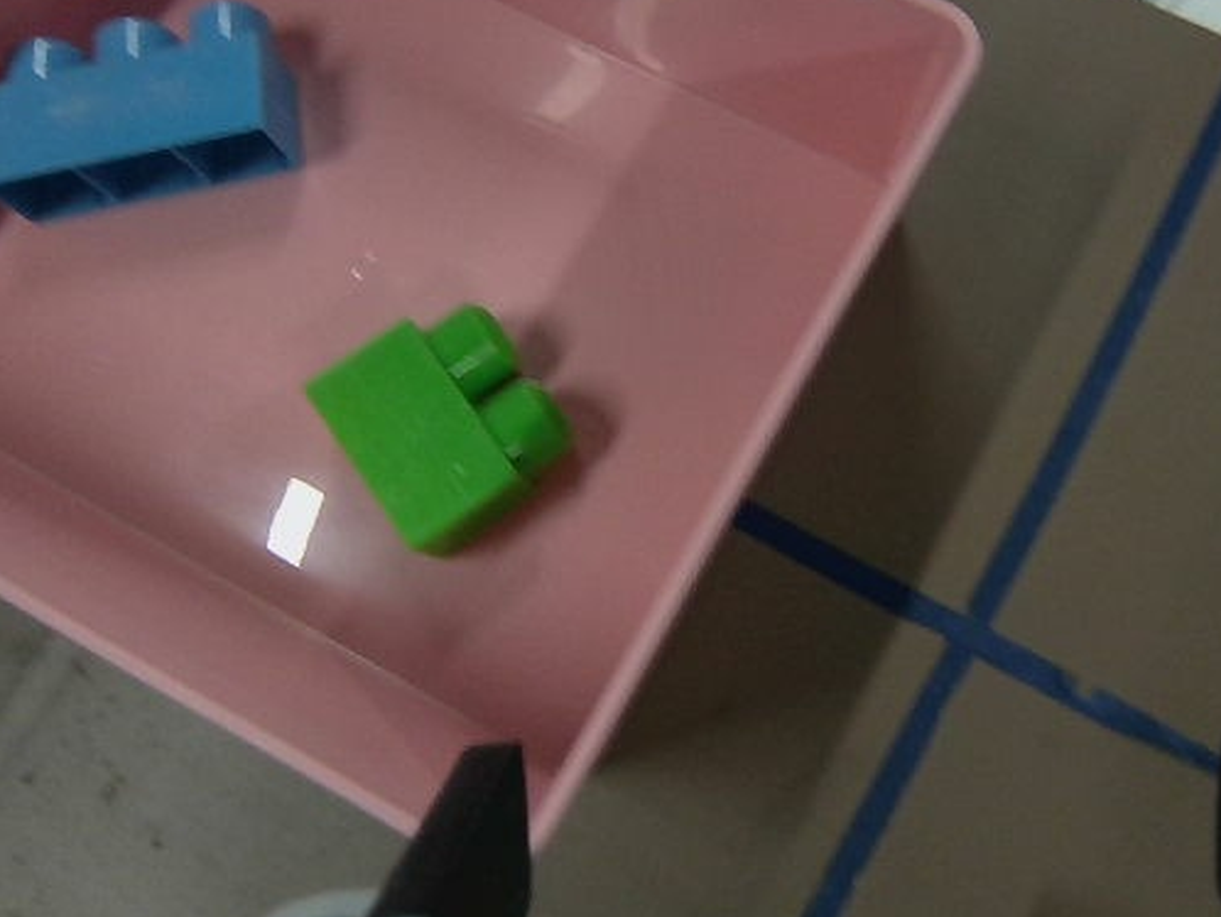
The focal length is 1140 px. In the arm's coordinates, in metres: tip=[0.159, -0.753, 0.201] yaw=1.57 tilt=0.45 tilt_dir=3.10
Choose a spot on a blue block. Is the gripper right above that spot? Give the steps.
Blue block: at (165, 116)
Spot straight below the gripper: (821, 766)
Offset right in the picture: about -0.204 m
Offset up in the picture: about 0.199 m
Picture right, in the arm's axes = (cos(yaw), sin(yaw)) = (cos(1.57), sin(1.57)) = (0.001, 1.000)
Picture up, in the arm's axes = (-sin(yaw), cos(yaw)) = (-1.000, 0.001)
Move = offset right * picture right + offset up * picture up = -0.204 * (0.001, 1.000) + 0.199 * (-1.000, 0.001) = (-0.199, -0.204) m
Goal = tip + move = (0.159, -0.753) + (-0.199, -0.204) = (-0.040, -0.957) m
Length of the move = sqrt((-0.199)^2 + (-0.204)^2) = 0.285 m
Lined up (within 0.02 m)? 0.285 >= 0.02, so no
